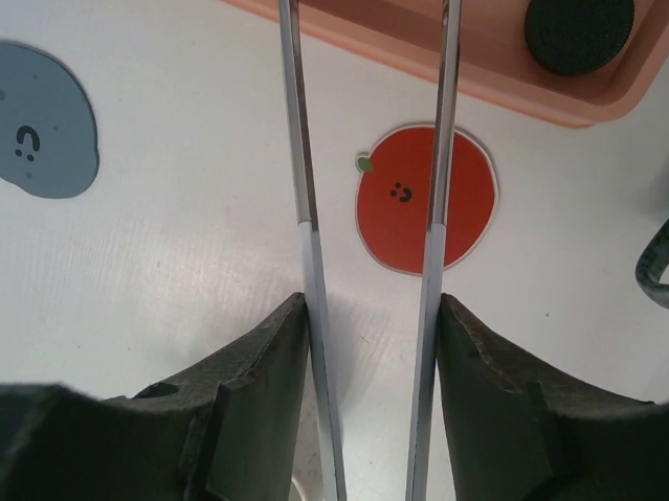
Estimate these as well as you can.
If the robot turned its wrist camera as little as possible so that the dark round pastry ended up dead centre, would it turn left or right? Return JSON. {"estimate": "right"}
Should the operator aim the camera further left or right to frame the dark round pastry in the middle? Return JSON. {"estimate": "right"}
